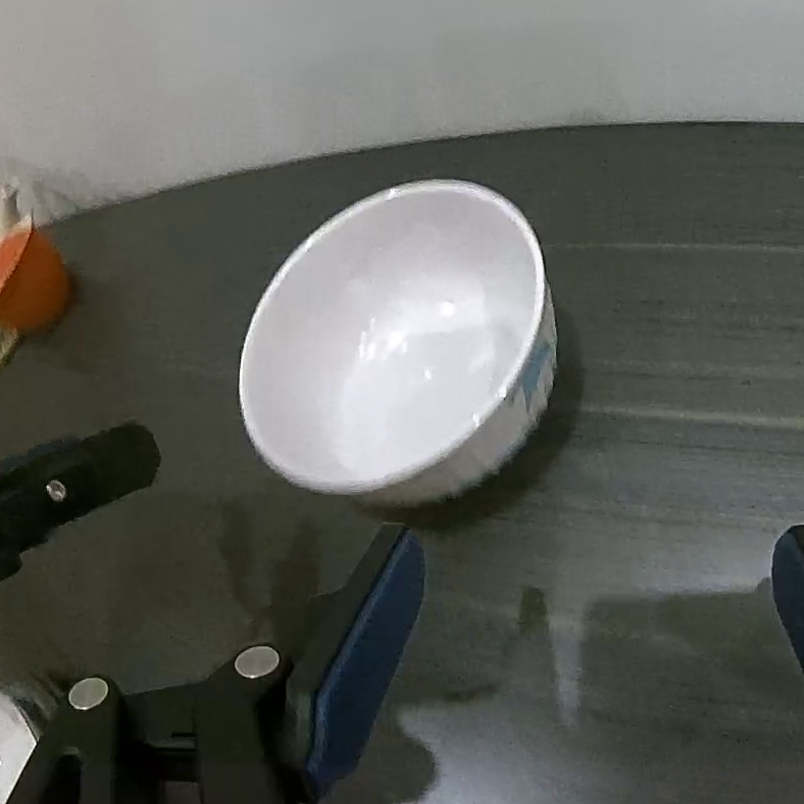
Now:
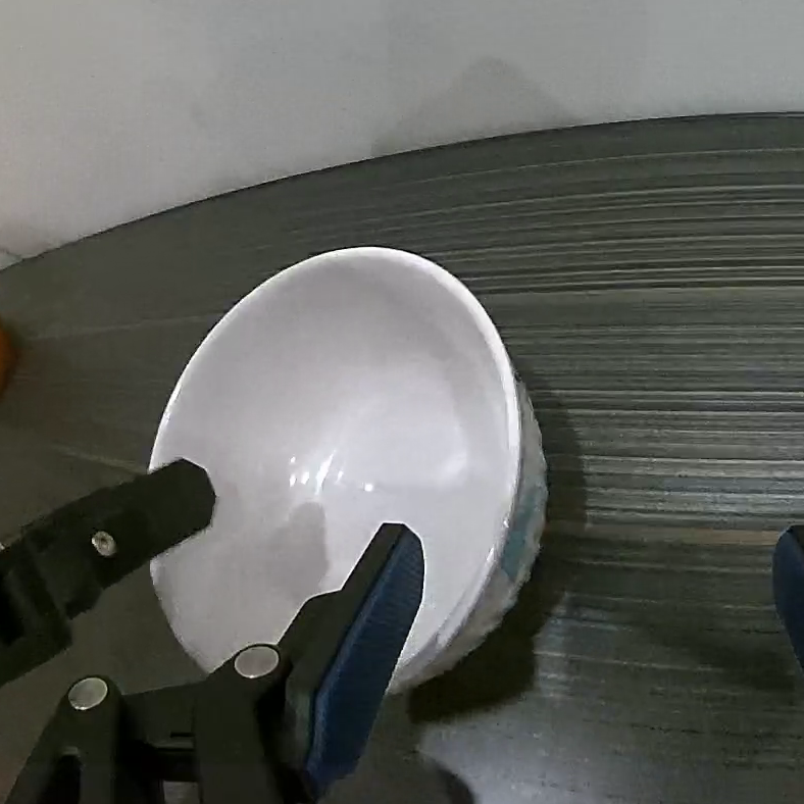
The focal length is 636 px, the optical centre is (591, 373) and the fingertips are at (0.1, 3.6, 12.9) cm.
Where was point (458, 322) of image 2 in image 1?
[510, 253]
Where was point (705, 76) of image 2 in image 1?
[713, 88]
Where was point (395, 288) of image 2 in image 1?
[453, 216]
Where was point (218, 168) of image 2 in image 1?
[280, 140]
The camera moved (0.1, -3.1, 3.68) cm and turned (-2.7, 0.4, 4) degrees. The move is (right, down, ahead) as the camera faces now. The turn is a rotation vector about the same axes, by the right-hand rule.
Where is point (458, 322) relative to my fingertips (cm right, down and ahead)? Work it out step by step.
In image 1: (510, 253)
Lens distortion: small
Corrected for the turn = (510, 253) rotated by (2.7, -0.4, -4) degrees = (495, 228)
Shift in y = 228 - 322 = -94 px
Pixels from centre = 228 - 373 = -145 px
Depth = (focal length * move down - pixels from centre * move ahead) / shift = (636 * (-3.1) - (-145) * 3.68) / (-94) = (-1971.6 - (-533.6)) / (-94) = -1438 / (-94) = 15.3 cm
Right of the camera = (x - centre x) * depth / focal length = (458 - 591) * 15.3 / 636 = -3.2 cm
Down from the camera = (y - centre y) * depth / focal length = (322 - 373) * 15.3 / 636 = -1.2 cm
From the fingertips = (right, down, depth) - fingertips = (-3.2, -1.2, 15.3) - (0.1, 3.6, 12.9) = (-3.3, -4.8, 2.4) cm
Between the fingers? no
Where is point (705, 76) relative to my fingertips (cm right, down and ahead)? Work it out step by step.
In image 1: (713, 88)
Lens distortion: too large to triangulate
Depth by eye: about 19.2 cm
Right of the camera: about 3.8 cm
Down from the camera: about -9.9 cm
From the fingertips = (right, down, depth) - fingertips = (3.8, -9.9, 19.2) - (0.1, 3.6, 12.9) = (3.7, -13.5, 6.3) cm
Between the fingers? no
